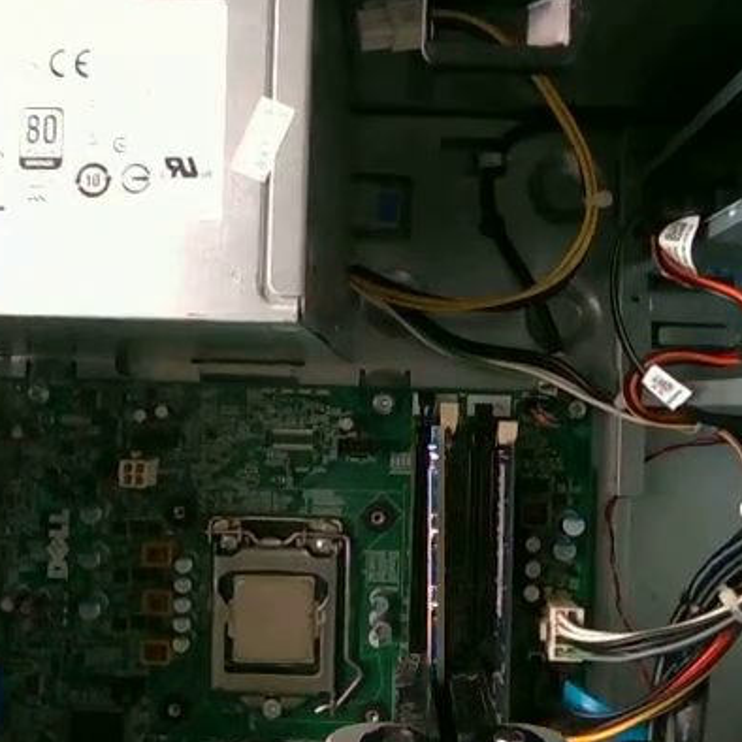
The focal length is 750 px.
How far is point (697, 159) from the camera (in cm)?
23.3
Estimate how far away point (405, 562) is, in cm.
28.2
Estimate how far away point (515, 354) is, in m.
0.28
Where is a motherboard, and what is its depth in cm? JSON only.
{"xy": [200, 545], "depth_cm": 28.2}
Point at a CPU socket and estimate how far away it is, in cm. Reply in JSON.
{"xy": [279, 565], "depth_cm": 27.8}
